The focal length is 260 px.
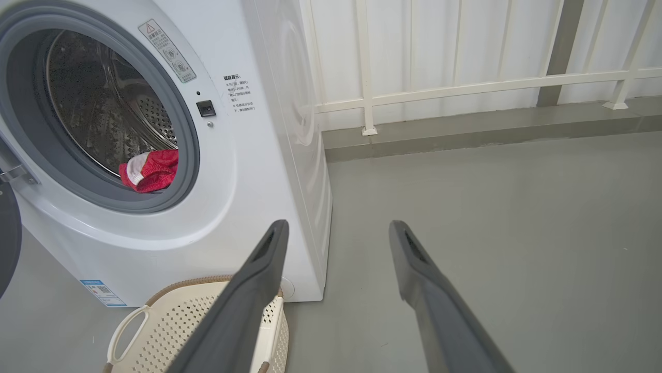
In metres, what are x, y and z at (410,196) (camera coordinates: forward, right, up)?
(0.877, 0.284, -0.035)

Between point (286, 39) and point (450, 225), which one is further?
point (450, 225)

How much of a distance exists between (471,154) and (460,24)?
526mm

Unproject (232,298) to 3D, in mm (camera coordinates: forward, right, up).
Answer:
(67, -25, -30)

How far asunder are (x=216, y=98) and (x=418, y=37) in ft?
3.282

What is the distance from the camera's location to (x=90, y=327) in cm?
63.3

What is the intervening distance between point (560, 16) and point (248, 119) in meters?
1.297

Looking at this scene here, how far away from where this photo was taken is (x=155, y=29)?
31.0cm

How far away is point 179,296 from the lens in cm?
52.8

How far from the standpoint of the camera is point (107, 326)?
62.7 cm

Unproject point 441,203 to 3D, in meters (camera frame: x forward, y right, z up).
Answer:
(0.820, 0.369, -0.056)

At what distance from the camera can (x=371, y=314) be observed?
1.791ft

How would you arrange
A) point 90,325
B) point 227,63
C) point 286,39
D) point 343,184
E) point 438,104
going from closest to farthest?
point 227,63, point 286,39, point 90,325, point 343,184, point 438,104

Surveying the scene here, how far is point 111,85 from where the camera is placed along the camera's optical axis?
0.635 m

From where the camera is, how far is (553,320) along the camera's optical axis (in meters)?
0.471

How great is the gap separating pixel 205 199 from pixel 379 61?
0.965 meters

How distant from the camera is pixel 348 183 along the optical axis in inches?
39.68

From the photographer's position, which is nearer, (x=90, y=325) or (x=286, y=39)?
(x=286, y=39)

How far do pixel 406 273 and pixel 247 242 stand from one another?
1.459 ft

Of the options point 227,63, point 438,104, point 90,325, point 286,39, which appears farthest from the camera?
point 438,104

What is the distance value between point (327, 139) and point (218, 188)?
830mm

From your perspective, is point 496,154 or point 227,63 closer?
point 227,63

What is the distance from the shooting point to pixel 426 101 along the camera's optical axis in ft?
4.038
